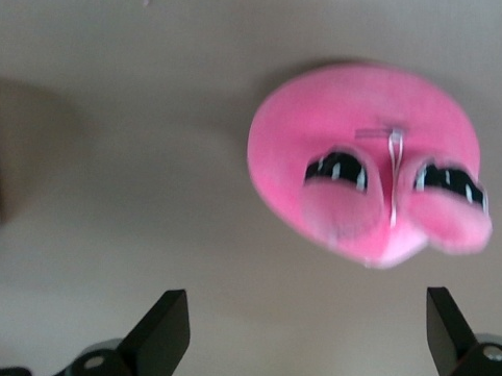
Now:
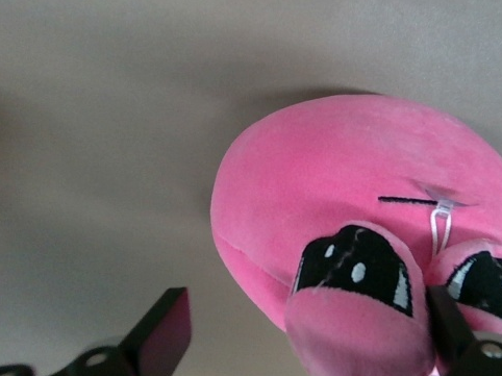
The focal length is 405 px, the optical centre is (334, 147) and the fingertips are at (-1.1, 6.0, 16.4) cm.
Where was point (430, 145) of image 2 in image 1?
[392, 97]
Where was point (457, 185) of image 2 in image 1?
[410, 120]
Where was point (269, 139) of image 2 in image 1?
[281, 103]
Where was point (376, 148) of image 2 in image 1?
[353, 102]
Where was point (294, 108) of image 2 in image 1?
[298, 79]
